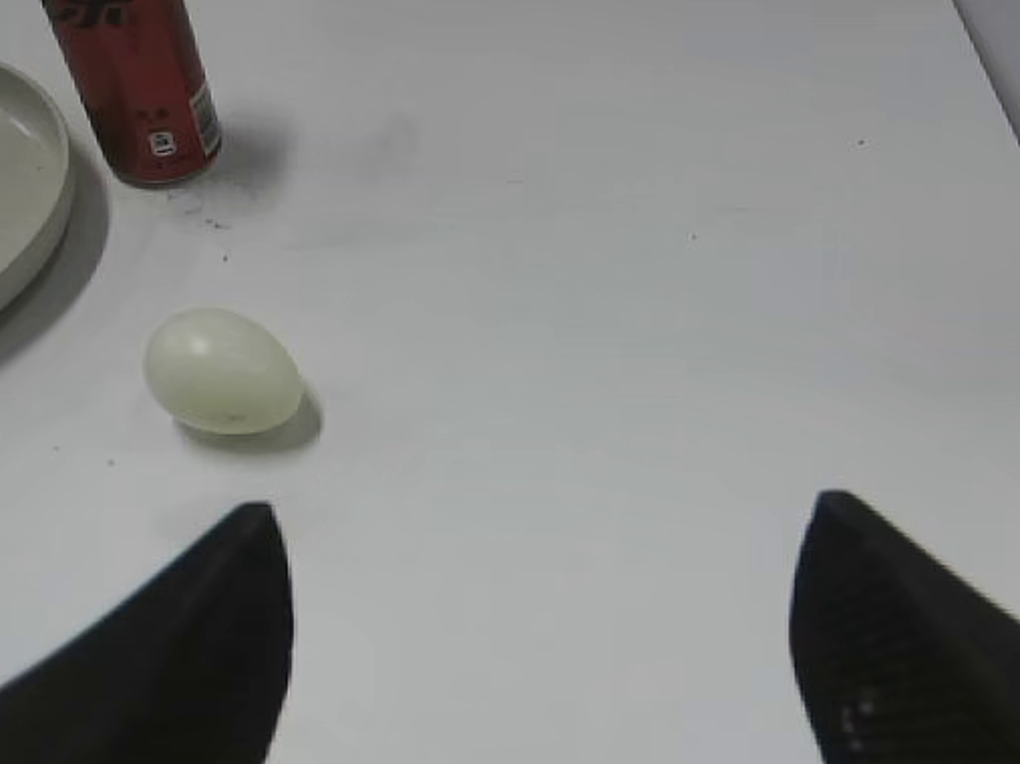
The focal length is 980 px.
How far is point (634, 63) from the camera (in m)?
0.539
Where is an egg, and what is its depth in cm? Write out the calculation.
Position in the image: (218, 370)
Edge pixels: (224, 310), (224, 433)
Apparent span = 433 - 310 = 123 px
True span ~ 4.5 cm
Depth = focal length * true span / apparent span = 980 * 4.5 / 123 = 35.9 cm
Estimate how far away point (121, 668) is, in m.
0.081
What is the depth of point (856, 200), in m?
0.476
